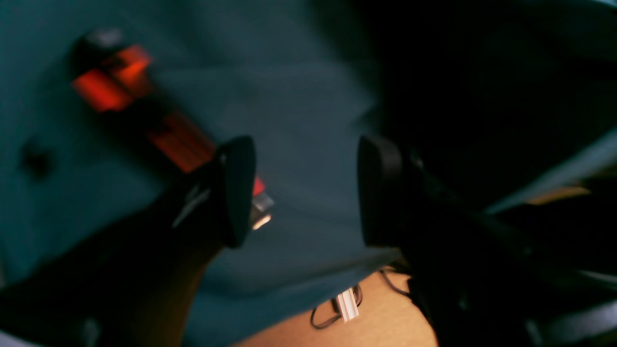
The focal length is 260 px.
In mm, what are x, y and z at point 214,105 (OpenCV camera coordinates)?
(-75, -53, 198)

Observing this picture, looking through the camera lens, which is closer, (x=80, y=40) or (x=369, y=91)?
(x=80, y=40)

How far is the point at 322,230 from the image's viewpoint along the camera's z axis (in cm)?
21.7

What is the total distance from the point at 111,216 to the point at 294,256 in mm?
131

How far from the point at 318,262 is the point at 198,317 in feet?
0.307

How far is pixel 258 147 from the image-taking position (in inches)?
8.09

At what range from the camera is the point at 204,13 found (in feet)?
0.654

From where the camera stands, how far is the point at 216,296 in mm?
190

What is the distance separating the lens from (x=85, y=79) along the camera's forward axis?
0.523 ft

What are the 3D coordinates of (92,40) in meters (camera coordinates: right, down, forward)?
(-0.139, -0.086, 0.162)

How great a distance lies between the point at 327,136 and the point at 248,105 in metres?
0.069

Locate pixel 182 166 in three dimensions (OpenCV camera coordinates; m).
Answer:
(-0.089, -0.007, 0.178)

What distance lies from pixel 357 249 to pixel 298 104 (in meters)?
0.133

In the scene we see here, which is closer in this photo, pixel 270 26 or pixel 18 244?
pixel 18 244

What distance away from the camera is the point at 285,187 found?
210mm

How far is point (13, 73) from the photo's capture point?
0.163 metres

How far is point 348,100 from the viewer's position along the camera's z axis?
22.9 cm

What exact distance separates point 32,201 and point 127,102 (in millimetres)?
87

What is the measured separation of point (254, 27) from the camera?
0.688 ft

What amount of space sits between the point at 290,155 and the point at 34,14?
19.4 centimetres
